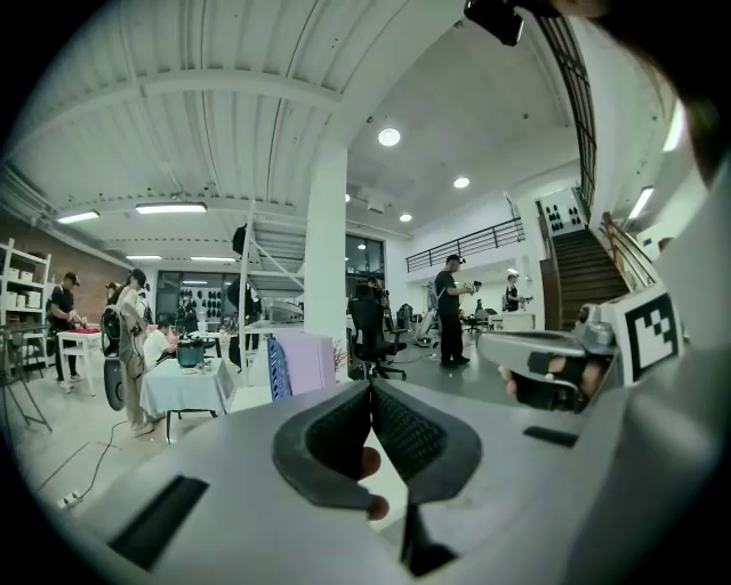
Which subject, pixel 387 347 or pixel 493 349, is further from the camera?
pixel 387 347

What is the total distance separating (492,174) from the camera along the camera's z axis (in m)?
4.586

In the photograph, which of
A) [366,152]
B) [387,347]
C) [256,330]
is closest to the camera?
[256,330]

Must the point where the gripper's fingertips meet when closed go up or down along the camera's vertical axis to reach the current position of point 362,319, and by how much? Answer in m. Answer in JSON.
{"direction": "down", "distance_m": 0.254}

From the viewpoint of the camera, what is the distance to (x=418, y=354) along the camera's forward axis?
3.099 metres

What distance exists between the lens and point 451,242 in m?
6.229

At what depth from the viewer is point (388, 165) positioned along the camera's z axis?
496.1 cm

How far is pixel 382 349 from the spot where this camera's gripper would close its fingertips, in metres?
1.938

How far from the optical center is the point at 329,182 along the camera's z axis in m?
1.224

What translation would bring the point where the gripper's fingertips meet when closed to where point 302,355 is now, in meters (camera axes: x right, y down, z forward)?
(-0.152, 0.085, 0.241)

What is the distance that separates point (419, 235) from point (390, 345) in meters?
6.978

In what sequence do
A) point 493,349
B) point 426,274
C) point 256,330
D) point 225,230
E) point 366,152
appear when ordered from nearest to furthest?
1. point 493,349
2. point 256,330
3. point 225,230
4. point 366,152
5. point 426,274

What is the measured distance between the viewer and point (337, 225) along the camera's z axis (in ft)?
4.010

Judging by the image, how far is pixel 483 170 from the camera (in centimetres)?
463.8

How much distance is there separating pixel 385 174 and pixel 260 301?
5680 millimetres

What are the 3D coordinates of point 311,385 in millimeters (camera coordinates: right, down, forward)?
(-121, 197, 330)

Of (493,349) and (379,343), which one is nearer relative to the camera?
(493,349)

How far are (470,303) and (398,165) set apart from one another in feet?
18.204

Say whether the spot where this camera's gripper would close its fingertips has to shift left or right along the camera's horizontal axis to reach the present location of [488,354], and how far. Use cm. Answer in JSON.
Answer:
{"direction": "right", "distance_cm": 10.4}

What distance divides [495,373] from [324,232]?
254.3 centimetres

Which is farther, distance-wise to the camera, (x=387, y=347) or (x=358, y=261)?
(x=358, y=261)

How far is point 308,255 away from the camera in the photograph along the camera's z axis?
1166 mm

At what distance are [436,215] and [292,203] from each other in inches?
251.08

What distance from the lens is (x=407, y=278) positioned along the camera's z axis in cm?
796.9

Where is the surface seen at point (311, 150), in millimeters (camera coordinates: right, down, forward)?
(-640, -1610, 1562)

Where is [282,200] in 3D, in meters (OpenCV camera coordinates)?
(-1.381, -1.497, 2.428)

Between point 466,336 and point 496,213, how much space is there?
442.7cm
